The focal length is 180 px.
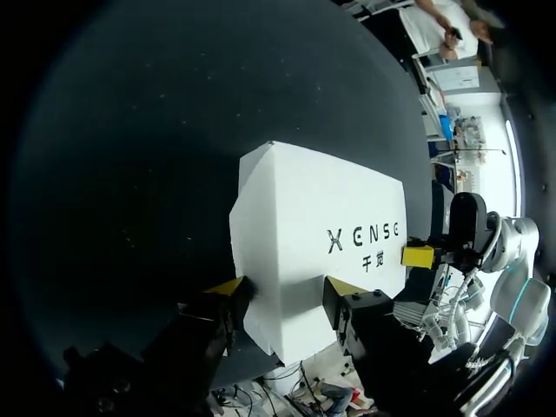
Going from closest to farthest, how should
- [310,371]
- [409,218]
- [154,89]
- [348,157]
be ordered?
[154,89], [348,157], [409,218], [310,371]

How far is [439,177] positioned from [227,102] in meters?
4.33

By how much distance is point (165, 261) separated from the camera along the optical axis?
3.87 inches

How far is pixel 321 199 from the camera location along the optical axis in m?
0.11

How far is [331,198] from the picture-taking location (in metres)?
0.12

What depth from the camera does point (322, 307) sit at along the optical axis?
0.377 feet

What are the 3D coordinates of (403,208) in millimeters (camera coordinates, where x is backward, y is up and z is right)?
(-199, 8, 149)

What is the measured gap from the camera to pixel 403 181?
30.0cm

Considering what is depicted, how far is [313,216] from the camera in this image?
110 millimetres

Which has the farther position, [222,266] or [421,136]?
[421,136]

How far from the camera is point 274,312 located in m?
0.10

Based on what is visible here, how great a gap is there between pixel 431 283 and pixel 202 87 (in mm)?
1288

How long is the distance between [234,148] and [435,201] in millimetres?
1106

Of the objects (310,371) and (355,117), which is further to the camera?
(310,371)

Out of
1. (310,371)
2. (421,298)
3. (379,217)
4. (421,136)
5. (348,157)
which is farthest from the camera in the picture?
(310,371)

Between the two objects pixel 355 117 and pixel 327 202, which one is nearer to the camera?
pixel 327 202

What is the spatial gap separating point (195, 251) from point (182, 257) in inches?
0.40

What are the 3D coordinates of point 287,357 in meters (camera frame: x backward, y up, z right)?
(-0.098, -0.098, 0.001)

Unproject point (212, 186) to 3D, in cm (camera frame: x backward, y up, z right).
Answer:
(-11.5, 1.9, -4.9)

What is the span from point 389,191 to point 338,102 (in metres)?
0.12

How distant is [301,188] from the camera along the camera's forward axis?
0.345ft

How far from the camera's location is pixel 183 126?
0.325ft
